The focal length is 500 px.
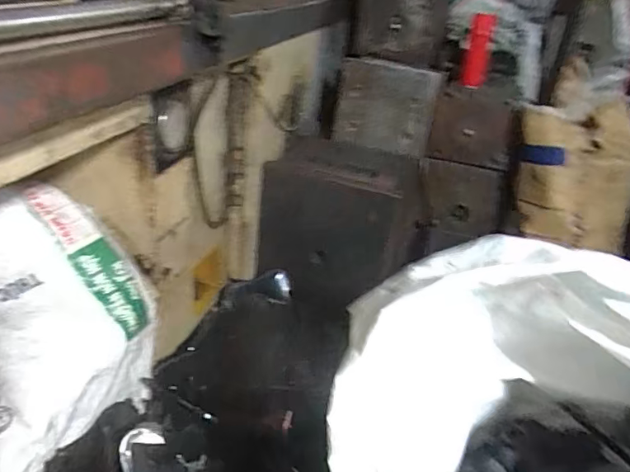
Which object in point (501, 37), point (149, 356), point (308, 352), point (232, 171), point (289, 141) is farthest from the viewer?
point (501, 37)

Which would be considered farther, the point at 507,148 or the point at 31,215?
the point at 507,148

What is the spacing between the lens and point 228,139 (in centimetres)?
119.0

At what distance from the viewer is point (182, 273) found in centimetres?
113.9

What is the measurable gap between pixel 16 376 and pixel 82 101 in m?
0.45

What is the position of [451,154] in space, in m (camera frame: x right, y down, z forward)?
(0.413, -0.246, 1.517)

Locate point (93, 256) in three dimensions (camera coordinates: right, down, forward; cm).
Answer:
(-41.8, 3.8, 94.8)

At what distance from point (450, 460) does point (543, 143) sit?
97.4 centimetres

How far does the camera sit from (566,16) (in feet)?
7.40

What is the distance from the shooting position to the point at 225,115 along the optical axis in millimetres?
1134

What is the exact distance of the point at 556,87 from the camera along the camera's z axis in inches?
94.86

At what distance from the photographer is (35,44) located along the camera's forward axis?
0.56 metres

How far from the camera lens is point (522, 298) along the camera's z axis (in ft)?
2.19

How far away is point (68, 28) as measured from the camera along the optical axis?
60.8cm

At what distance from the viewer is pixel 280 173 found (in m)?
1.34

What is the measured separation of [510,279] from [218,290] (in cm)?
98.0

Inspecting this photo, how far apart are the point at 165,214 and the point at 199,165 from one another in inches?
6.25

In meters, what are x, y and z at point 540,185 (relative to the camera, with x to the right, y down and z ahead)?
(0.608, -0.137, 1.352)

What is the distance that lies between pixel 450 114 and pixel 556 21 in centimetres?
116.0

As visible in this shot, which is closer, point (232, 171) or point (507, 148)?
point (232, 171)

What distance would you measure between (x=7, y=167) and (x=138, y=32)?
10.59 inches

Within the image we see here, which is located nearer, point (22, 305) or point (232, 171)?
point (22, 305)

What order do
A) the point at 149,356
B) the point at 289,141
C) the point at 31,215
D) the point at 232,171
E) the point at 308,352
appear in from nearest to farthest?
the point at 31,215 → the point at 149,356 → the point at 308,352 → the point at 232,171 → the point at 289,141
